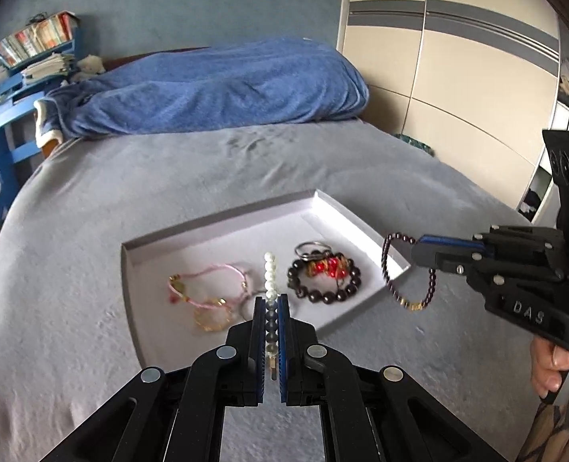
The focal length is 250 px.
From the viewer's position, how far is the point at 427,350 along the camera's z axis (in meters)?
0.211

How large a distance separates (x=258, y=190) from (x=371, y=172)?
29.9 cm

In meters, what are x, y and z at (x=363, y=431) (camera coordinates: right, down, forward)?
(0.020, 0.047, 0.042)

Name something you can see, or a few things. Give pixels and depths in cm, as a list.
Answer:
- bed (72, 228): 29.8 cm

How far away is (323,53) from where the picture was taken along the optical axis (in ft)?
2.969

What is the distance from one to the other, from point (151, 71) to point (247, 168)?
81.3 cm

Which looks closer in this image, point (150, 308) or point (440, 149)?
point (150, 308)

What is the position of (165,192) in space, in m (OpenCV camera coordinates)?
(-0.213, -0.072, 0.405)

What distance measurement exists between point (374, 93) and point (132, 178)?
1681 mm

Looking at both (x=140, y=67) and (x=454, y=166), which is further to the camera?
(x=454, y=166)

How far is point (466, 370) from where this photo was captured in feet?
0.603

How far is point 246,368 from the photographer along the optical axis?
71 millimetres

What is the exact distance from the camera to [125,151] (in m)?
0.566

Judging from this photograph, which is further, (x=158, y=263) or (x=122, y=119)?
(x=122, y=119)

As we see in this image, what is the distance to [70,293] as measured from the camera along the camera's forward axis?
8.18 inches

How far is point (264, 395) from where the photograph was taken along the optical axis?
0.170m

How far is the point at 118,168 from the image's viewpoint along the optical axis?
1.564ft

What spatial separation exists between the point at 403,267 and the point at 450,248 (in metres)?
0.142
